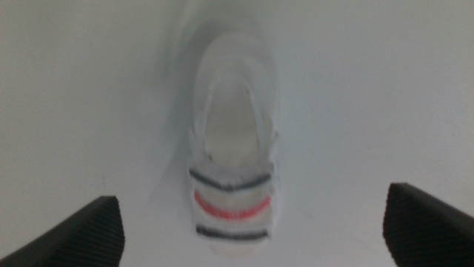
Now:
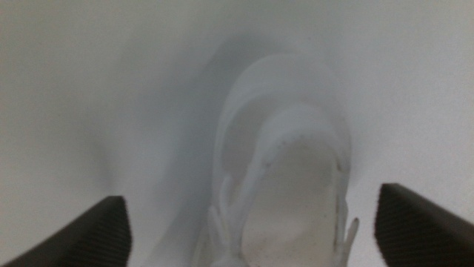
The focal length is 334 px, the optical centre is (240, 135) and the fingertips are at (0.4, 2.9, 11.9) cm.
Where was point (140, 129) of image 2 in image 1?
[147, 94]
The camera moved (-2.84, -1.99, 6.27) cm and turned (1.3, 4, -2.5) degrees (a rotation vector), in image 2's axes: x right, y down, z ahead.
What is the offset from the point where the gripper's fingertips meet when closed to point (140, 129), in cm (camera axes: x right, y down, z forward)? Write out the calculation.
Match in image 1: (147, 94)
Lens distortion: small
Without the rotation = (147, 94) rotated by (-1.3, -4, 2.5) degrees = (123, 96)
Parallax in y = 96 - 129 = -33 px
Pixels from centre = 96 - 135 = -39 px
Depth = (focal length * move down - pixels from centre * move ahead) / parallax = (334 * (-1.99) - (-39) * 6.27) / (-33) = (-664.66 - (-244.53)) / (-33) = -420.13 / (-33) = 12.7 cm
Right of the camera = (x - centre x) * depth / focal length = (140 - 240) * 12.7 / 334 = -3.8 cm
Down from the camera = (y - centre y) * depth / focal length = (129 - 135) * 12.7 / 334 = -0.2 cm
Offset = (right, down, depth) - fingertips = (-3.8, -0.2, 12.7) - (0.4, 2.9, 11.9) = (-4.2, -3.1, 0.8) cm
Would closing now pinch that exact spot? no
